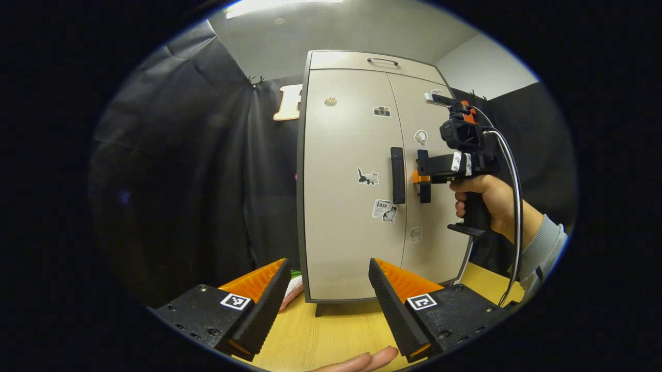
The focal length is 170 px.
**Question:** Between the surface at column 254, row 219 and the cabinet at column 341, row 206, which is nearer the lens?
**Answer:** the cabinet at column 341, row 206

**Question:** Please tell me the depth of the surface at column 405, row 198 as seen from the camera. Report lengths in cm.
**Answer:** ~34.8 cm

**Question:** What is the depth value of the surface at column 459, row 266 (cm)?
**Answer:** ~38.3 cm

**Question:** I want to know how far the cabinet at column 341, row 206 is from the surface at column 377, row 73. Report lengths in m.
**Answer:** ~0.488 m

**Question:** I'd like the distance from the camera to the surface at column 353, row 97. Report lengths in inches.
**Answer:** ~15.4 in

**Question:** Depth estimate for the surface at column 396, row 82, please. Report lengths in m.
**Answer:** ~0.391 m

